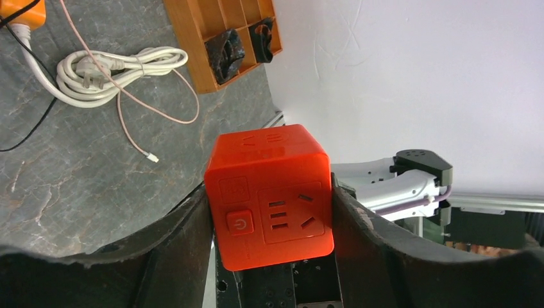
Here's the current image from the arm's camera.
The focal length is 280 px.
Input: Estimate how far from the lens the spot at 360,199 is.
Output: 38.5 cm
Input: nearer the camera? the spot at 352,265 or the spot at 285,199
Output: the spot at 352,265
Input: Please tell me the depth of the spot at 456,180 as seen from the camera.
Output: 78.4 cm
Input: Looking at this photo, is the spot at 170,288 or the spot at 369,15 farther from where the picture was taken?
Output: the spot at 369,15
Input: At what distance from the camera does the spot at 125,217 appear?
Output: 39.5 cm
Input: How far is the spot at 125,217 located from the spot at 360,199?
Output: 33.4 cm
